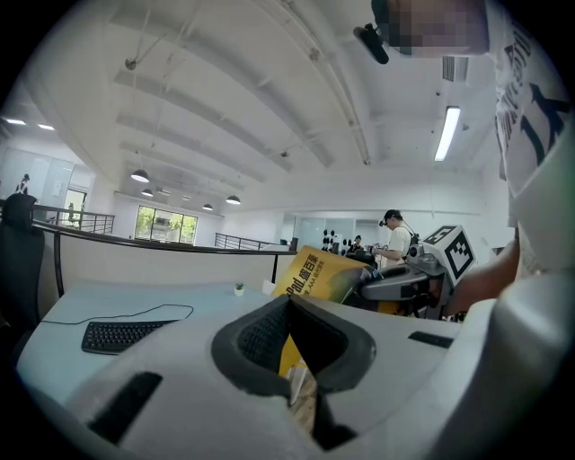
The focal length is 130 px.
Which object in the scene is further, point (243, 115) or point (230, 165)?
point (230, 165)

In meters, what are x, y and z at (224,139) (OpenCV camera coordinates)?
(-1.784, -2.536, 3.273)

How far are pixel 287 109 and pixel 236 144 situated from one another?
1.968 m

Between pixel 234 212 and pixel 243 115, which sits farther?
pixel 234 212

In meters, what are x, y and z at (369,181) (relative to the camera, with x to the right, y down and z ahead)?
(2.168, -1.221, 3.087)

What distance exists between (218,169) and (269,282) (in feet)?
17.296

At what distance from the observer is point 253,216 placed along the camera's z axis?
5.713m

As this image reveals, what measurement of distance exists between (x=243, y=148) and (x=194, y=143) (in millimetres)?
1632

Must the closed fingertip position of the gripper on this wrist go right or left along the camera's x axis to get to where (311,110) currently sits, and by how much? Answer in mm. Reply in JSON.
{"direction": "right", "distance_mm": 486}

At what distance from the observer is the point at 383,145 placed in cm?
241.6

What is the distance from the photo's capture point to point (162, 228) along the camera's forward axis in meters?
4.940

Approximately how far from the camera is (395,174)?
267.4cm

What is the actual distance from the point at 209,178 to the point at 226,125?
2.840 m

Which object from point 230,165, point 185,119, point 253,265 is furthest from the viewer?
point 230,165

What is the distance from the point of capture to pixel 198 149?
11.397 feet

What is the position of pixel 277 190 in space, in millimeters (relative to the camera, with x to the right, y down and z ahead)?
(-351, -1414, 5043)

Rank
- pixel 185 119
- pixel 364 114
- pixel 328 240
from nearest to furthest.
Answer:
pixel 364 114, pixel 185 119, pixel 328 240

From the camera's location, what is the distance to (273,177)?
5310 millimetres

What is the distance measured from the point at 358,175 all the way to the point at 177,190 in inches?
286.72

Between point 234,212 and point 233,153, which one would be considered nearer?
point 233,153

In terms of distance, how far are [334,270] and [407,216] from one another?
351.4cm

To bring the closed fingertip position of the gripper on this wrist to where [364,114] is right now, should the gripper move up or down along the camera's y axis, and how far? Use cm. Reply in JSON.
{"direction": "up", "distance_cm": 204.3}

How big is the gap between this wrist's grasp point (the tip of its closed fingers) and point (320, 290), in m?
0.067

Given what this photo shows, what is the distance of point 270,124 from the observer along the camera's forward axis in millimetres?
2731

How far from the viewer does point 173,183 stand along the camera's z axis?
4981 mm

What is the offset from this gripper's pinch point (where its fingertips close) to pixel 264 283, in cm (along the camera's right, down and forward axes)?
(-17.5, 37.4, 87.3)

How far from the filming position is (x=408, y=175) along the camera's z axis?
247.5cm
